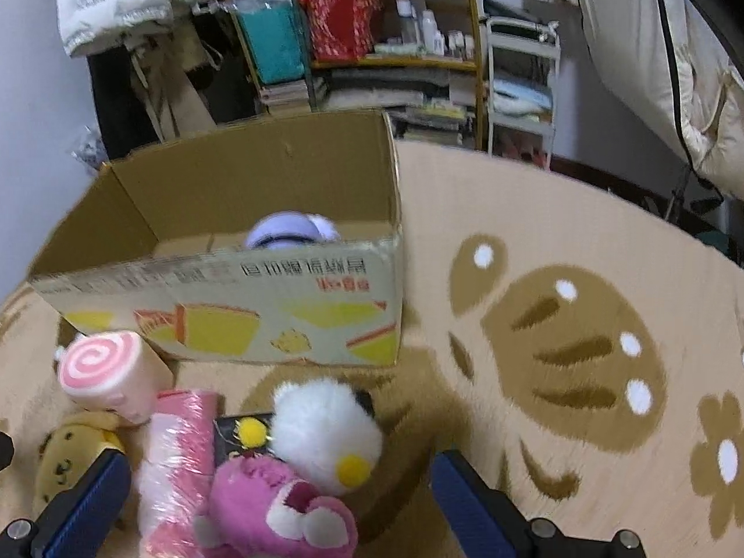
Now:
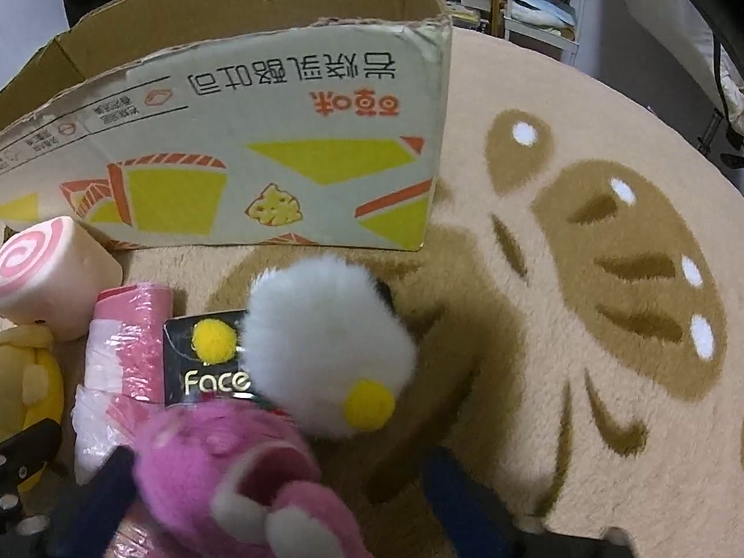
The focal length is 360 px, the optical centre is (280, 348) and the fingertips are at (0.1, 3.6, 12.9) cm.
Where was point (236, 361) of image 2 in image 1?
[266, 445]
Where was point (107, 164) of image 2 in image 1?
[175, 304]
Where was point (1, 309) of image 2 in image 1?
[76, 396]
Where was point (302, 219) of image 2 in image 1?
[310, 349]
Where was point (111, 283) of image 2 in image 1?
[165, 384]
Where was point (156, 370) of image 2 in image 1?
[206, 452]
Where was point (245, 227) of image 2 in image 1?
[269, 352]
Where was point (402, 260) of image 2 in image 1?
[381, 374]
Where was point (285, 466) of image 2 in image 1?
[313, 492]
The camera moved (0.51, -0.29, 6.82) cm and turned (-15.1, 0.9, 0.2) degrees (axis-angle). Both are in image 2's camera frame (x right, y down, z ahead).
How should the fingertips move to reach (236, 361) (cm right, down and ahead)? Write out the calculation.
Same point in image 1: (266, 445)
Lens distortion: small
Without the rotation = (266, 445) rotated by (15.1, -0.9, -0.2) degrees = (261, 348)
Disparity in x = 261 − 236 = 25 px
Pixels from centre = 261 − 280 = -19 px
Depth = (focal length × move right − pixels from centre × move ahead) ÷ disparity = (360 × 0.51 − (-19) × 6.82) ÷ 25 = (183.6 − (-129.58)) ÷ 25 = 313.18 ÷ 25 = 12.5 cm
Right of the camera = (x − centre x) × depth ÷ focal length = (236 − 280) × 12.5 ÷ 360 = -1.5 cm
Down from the camera = (y − centre y) × depth ÷ focal length = (361 − 348) × 12.5 ÷ 360 = 0.5 cm
Offset = (right, down, depth) − fingertips = (-1.5, 0.5, 12.5) − (0.1, 3.6, 12.9) = (-1.6, -3.1, -0.4) cm
Between the fingers? no
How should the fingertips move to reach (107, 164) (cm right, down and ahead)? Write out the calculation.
Same point in image 1: (175, 304)
Lens distortion: too large to triangulate
Depth ≈ 11.7 cm
Right of the camera ≈ -6.9 cm
Down from the camera ≈ -7.3 cm
Offset = (right, down, depth) − fingertips = (-6.9, -7.3, 11.7) − (0.1, 3.6, 12.9) = (-7.0, -10.9, -1.2) cm
Between the fingers? no
